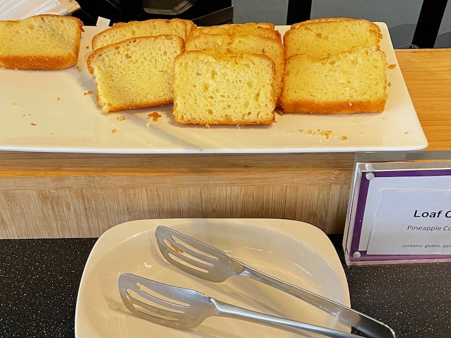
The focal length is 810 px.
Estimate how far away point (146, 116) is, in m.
0.66
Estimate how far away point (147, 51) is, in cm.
68.6
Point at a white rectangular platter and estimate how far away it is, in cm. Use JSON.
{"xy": [145, 131], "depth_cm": 64.5}
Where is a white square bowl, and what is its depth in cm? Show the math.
Location: (216, 333)
Edge pixels: (74, 315), (347, 289)
Size in the image = √((347 − 74)² + (315 − 289)²) = 274 px
Physical size ≈ 19.4 cm
Distance = focal length × physical size / size in the image = 810 × 19.4 / 274 = 57.4 cm
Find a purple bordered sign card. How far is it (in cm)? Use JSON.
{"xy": [450, 205], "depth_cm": 59.4}
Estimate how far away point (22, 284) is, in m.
0.64
